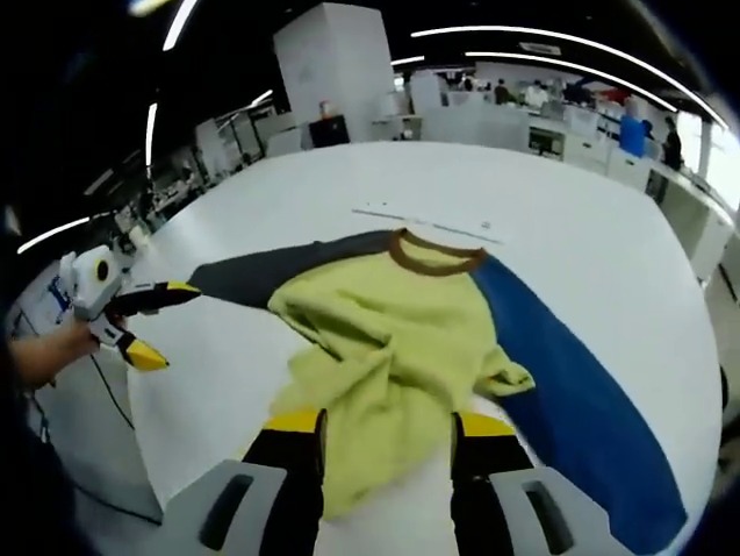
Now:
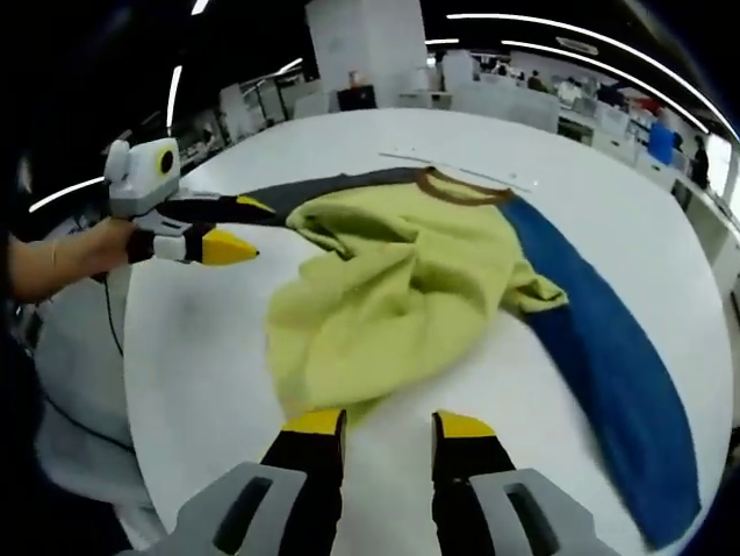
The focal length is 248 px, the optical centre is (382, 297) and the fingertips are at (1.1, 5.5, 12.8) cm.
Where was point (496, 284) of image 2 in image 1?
[464, 384]
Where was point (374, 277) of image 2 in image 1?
[356, 383]
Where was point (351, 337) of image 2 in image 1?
[342, 443]
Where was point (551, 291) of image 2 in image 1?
[519, 375]
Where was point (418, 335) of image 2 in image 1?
[399, 431]
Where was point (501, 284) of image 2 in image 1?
[469, 382]
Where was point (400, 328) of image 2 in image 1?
[382, 427]
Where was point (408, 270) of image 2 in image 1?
[384, 373]
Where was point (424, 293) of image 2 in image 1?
[401, 387]
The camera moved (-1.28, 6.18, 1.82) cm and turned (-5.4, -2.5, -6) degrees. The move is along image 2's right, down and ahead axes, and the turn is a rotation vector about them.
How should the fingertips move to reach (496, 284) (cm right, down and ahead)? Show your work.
Same point in image 1: (464, 384)
Lens distortion: too large to triangulate
Depth ≈ 14.4 cm
Right of the camera ≈ 7.2 cm
Down from the camera ≈ -0.8 cm
From the fingertips = (right, down, depth) − fingertips = (7.2, -0.8, 14.4) − (1.1, 5.5, 12.8) = (6.1, -6.3, 1.6) cm
Between the fingers? no
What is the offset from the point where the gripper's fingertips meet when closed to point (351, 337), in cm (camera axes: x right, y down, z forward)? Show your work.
Same point in image 1: (342, 443)
Lens distortion: too large to triangulate
Depth ≈ 14.9 cm
Right of the camera = (x − centre x) × depth ÷ focal length = (351 − 382) × 14.9 ÷ 248 = -1.9 cm
Down from the camera = (y − centre y) × depth ÷ focal length = (337 − 297) × 14.9 ÷ 248 = 2.4 cm
From the fingertips = (right, down, depth) − fingertips = (-1.9, 2.4, 14.9) − (1.1, 5.5, 12.8) = (-3.0, -3.1, 2.1) cm
Between the fingers? no
